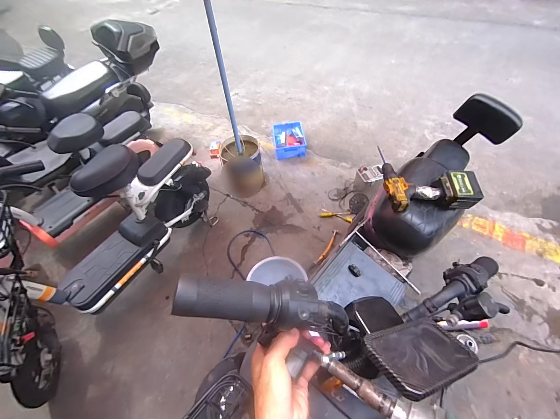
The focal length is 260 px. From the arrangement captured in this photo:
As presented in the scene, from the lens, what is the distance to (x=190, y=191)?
156.0cm

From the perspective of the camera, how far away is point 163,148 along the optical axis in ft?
4.50

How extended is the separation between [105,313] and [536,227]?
8.223 feet

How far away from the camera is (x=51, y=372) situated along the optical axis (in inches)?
46.53

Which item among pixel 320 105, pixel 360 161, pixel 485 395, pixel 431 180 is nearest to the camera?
pixel 431 180

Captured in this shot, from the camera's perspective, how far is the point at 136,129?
1648 mm

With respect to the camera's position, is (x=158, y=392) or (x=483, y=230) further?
(x=483, y=230)

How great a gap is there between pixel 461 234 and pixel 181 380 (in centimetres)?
178.2

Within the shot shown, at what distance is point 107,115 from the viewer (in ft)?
6.02

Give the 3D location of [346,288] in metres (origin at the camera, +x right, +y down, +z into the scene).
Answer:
(0.203, 0.242, 0.798)

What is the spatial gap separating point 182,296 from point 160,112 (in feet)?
8.92

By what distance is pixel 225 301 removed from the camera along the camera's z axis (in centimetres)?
28.8

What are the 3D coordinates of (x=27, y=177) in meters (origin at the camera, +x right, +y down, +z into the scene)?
(-1.687, -0.215, 1.741)

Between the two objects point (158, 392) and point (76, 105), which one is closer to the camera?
point (158, 392)

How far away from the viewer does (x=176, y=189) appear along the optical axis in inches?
55.40

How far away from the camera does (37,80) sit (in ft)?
6.06

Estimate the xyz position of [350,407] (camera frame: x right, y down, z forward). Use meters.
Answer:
(0.123, 0.346, 0.455)

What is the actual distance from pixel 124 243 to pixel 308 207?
1.12 metres

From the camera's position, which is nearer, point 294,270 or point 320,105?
point 294,270

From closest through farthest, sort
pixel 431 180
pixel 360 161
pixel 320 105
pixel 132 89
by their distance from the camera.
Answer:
pixel 431 180, pixel 132 89, pixel 360 161, pixel 320 105

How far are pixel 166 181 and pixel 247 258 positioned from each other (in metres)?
0.65

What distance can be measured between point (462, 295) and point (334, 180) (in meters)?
1.47

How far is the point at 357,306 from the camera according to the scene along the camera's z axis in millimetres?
458
